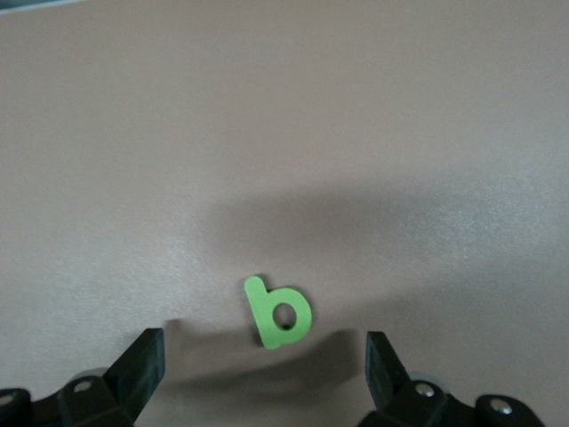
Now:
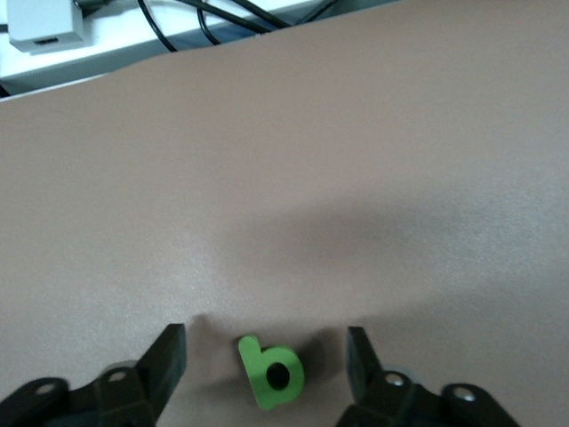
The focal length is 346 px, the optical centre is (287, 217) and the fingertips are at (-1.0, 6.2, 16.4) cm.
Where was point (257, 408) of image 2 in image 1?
[262, 349]
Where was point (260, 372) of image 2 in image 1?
[267, 312]
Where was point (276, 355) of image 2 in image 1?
[283, 295]
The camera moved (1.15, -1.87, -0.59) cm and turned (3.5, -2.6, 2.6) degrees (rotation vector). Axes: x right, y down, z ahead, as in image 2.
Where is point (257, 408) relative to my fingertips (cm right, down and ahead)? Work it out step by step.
In image 1: (262, 349)
Lens distortion: small
Corrected for the turn = (262, 349) rotated by (-3.5, 2.6, -2.6) degrees = (284, 374)
Parallax in y = 374 - 408 = -34 px
Pixels from centre = 374 - 217 = 157 px
Depth = (focal length * move down - pixels from centre * move ahead) / parallax = (346 * (-1.87) - 157 * (-0.59)) / (-34) = (-647.02 - (-92.63)) / (-34) = -554.39 / (-34) = 16.3 cm
Right of the camera = (x - centre x) * depth / focal length = (257 - 287) * 16.3 / 346 = -1.4 cm
Down from the camera = (y - centre y) * depth / focal length = (408 - 217) * 16.3 / 346 = 9.0 cm
From the fingertips = (right, down, depth) - fingertips = (-1.4, 9.0, 16.3) - (-1.0, 6.2, 16.4) = (-0.4, 2.8, -0.1) cm
Would the fingertips close on that exact spot? no
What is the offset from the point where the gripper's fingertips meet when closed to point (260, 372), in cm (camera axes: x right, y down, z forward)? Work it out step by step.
In image 1: (267, 312)
Lens distortion: small
Corrected for the turn = (267, 312) rotated by (-3.5, 2.6, -2.6) degrees = (287, 335)
Parallax in y = 335 - 372 = -37 px
Pixels from centre = 335 - 217 = 118 px
Depth = (focal length * move down - pixels from centre * move ahead) / parallax = (346 * (-1.87) - 118 * (-0.59)) / (-37) = (-647.02 - (-69.62)) / (-37) = -577.4 / (-37) = 15.6 cm
Right of the camera = (x - centre x) * depth / focal length = (260 - 287) * 15.6 / 346 = -1.2 cm
Down from the camera = (y - centre y) * depth / focal length = (372 - 217) * 15.6 / 346 = 7.0 cm
From the fingertips = (right, down, depth) - fingertips = (-1.2, 7.0, 15.6) - (-1.0, 6.2, 16.4) = (-0.2, 0.8, -0.8) cm
Would the fingertips close on that exact spot? yes
